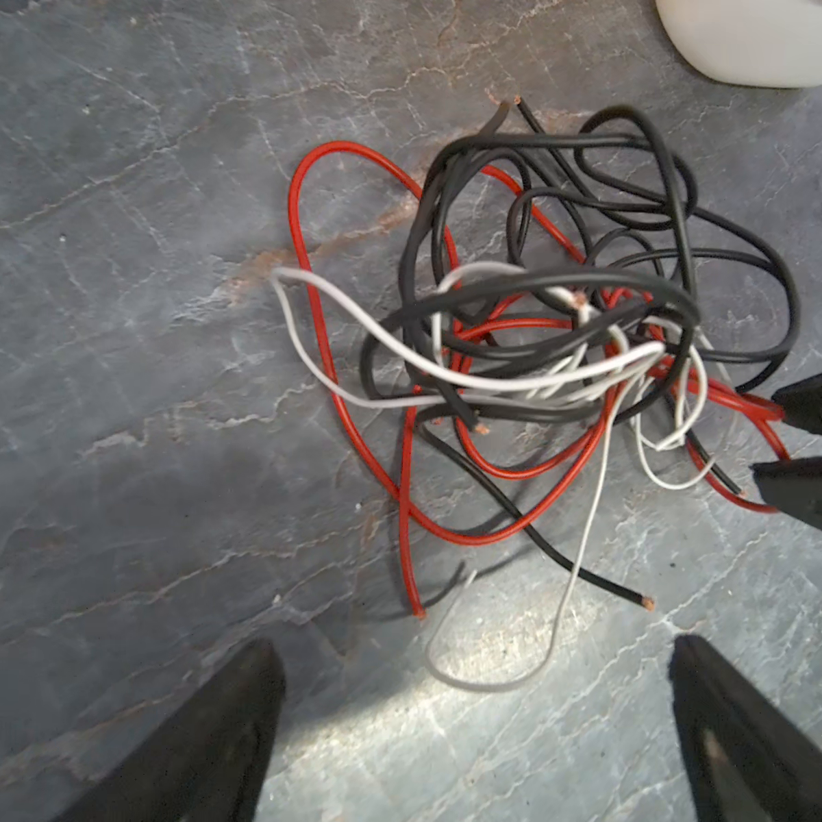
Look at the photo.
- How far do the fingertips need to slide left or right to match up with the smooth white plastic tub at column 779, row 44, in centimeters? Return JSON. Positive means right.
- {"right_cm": 15.2}
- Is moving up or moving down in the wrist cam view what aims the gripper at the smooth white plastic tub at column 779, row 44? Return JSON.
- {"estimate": "up"}
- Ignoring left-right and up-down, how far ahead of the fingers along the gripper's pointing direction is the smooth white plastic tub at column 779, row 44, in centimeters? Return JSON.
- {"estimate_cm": 20.4}
